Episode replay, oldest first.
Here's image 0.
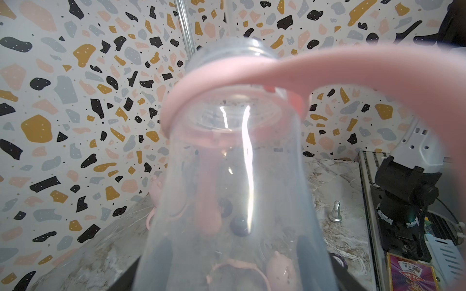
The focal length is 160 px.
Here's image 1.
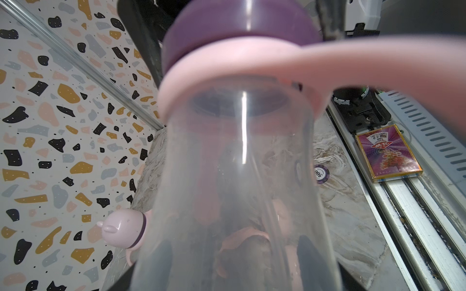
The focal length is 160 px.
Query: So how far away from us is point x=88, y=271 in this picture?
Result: Seen from the camera, point x=88, y=271 lies at a depth of 19.3 inches.
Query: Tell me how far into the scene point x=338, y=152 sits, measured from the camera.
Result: Point x=338, y=152 lies at roughly 13.8 inches from the camera.
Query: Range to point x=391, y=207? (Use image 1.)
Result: The z-distance from the camera to point x=391, y=207 is 10.4 inches.
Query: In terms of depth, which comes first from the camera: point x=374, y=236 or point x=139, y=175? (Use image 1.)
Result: Of point x=374, y=236 and point x=139, y=175, the lower depth value goes to point x=374, y=236.
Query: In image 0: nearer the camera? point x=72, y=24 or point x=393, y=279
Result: Comparing point x=72, y=24 and point x=393, y=279, the smaller distance from the camera belongs to point x=393, y=279.
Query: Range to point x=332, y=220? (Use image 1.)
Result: Along the camera's viewing axis, point x=332, y=220 is 11.6 inches out.
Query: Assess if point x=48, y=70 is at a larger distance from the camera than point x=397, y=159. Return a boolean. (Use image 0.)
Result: true
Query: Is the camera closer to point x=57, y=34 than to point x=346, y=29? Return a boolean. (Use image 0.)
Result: true
